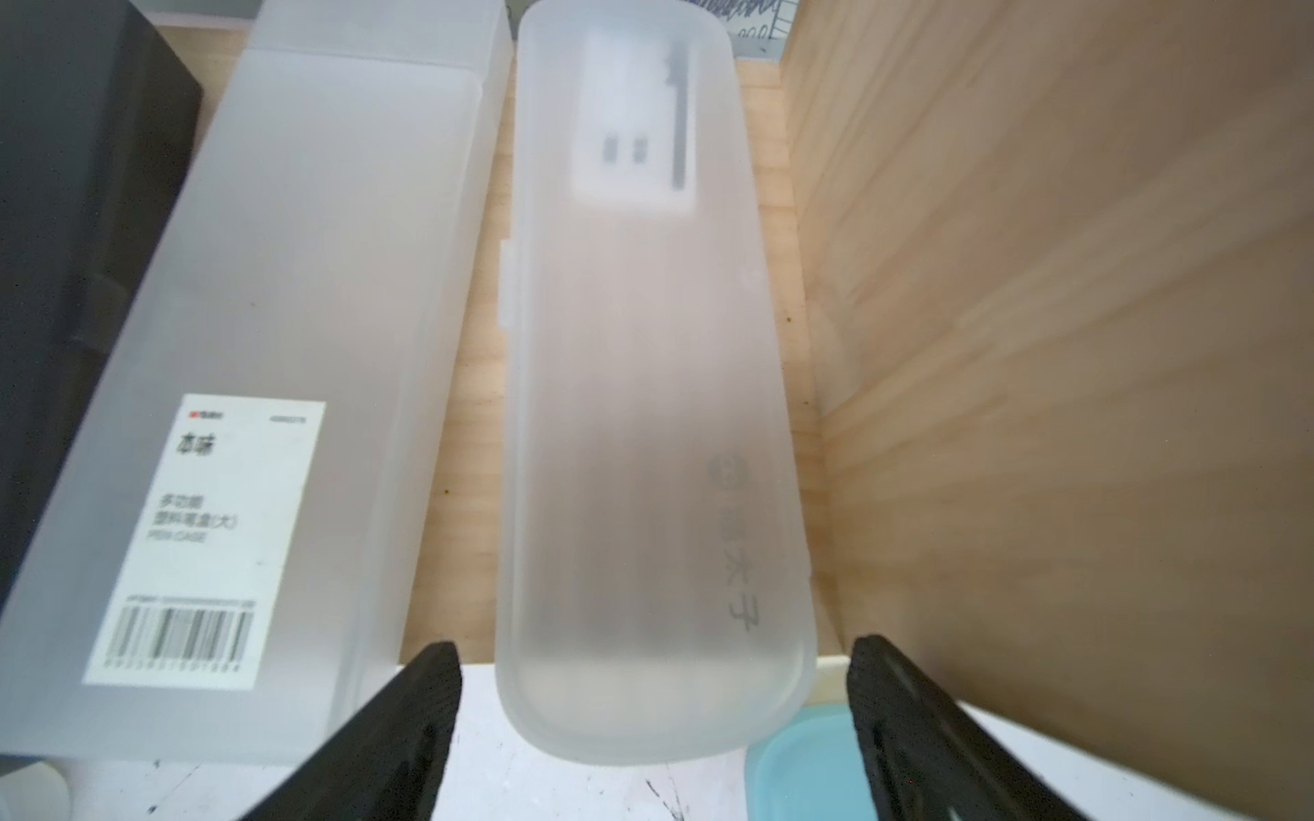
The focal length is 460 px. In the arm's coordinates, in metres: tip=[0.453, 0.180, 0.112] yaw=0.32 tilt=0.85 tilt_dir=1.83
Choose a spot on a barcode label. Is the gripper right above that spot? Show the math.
Barcode label: at (206, 548)
Spot straight below the gripper: (651, 660)
Offset right in the picture ≈ -0.095 m
Offset up in the picture ≈ 0.020 m
Picture right, in the arm's axes = (cos(yaw), sin(yaw)) = (cos(0.32), sin(0.32)) = (0.949, 0.315)
Picture up, in the arm's axes = (-sin(yaw), cos(yaw)) = (-0.315, 0.949)
Move = offset right × picture right + offset up × picture up = -0.095 × (0.949, 0.315) + 0.020 × (-0.315, 0.949) = (-0.096, -0.011) m
Goal = tip + move = (0.453, 0.180) + (-0.096, -0.011) = (0.357, 0.169) m
Distance to move = √((-0.096)² + (-0.011)²) = 0.097 m
Lined up (within 0.02 m)? 0.097 ≥ 0.02, so no
